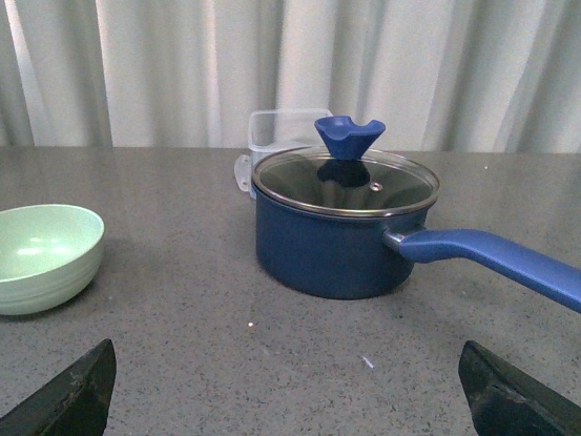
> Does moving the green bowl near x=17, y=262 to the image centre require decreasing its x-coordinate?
no
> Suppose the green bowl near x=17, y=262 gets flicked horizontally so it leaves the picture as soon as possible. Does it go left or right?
left
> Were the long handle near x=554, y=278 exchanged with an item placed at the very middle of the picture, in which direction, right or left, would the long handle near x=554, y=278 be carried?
left
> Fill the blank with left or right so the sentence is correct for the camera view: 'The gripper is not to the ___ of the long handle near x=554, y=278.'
right
